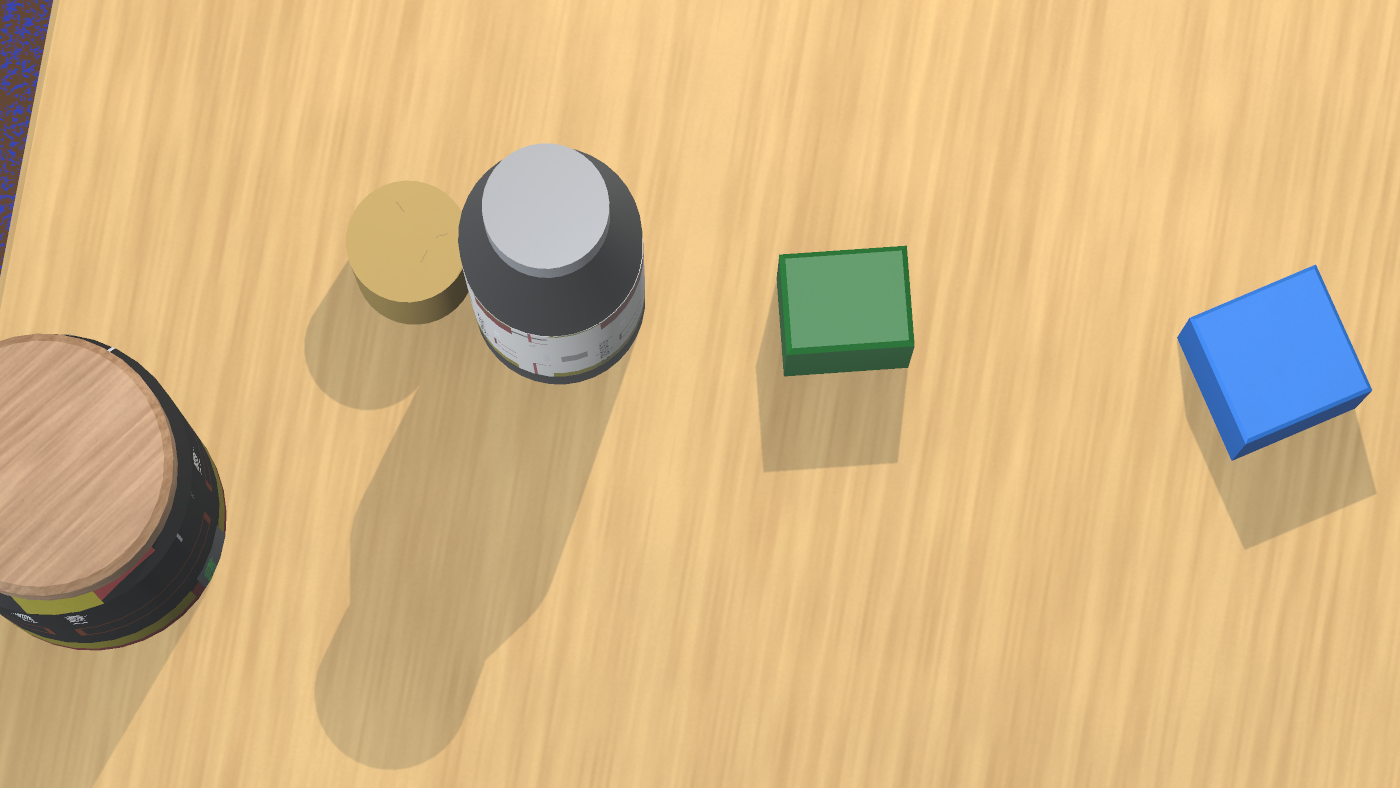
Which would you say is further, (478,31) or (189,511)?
(478,31)

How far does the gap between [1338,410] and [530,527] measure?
0.693 ft

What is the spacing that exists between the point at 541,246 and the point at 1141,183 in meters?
0.211

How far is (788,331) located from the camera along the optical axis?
1295 millimetres

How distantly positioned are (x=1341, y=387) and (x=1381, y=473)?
42mm

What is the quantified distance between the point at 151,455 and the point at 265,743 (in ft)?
0.444

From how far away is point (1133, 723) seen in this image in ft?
4.337

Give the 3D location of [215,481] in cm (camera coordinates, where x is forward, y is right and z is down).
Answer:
(129.9, -12.3, 2.2)

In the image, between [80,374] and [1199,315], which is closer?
[80,374]

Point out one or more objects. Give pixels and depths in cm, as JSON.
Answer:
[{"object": "bottle", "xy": [554, 263], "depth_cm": 119.8}]

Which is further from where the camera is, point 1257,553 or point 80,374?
point 1257,553

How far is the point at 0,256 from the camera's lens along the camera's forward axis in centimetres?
203.8

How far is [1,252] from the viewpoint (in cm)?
203.8

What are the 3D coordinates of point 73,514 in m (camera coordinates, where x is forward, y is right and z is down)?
(1.208, -0.148, 0.029)

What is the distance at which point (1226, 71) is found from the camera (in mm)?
1346

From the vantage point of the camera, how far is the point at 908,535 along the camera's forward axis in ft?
4.359

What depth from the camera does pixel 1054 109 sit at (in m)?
1.345

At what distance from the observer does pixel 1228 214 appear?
1341mm
